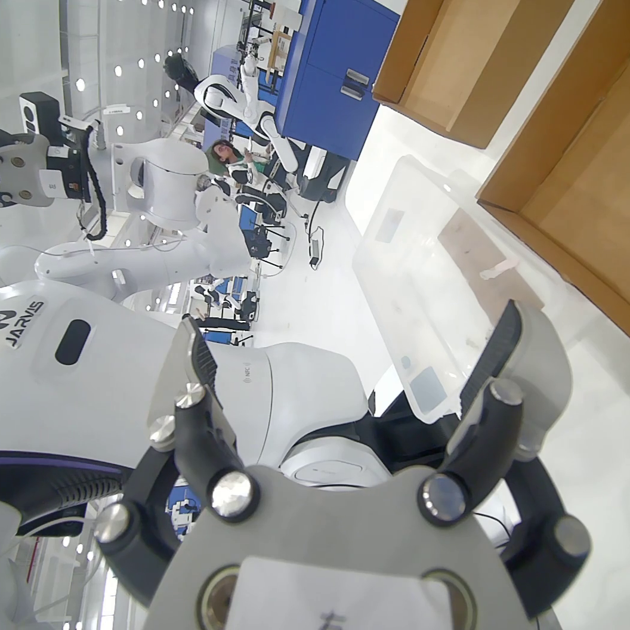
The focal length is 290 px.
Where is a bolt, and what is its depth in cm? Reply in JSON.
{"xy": [112, 521], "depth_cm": 6.1}
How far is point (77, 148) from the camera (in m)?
0.28
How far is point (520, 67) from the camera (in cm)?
32.5
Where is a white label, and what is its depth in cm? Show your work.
Position in the image: (51, 180)
Edge pixels: (48, 170), (55, 197)
Size in the image = sqrt((55 - 48)^2 + (197 - 170)^2) = 28 px
Physical size: about 2.9 cm
Distance from the camera = focal length * physical size / size in the image = 290 * 2.9 / 28 = 30.0 cm
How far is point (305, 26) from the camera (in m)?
1.25
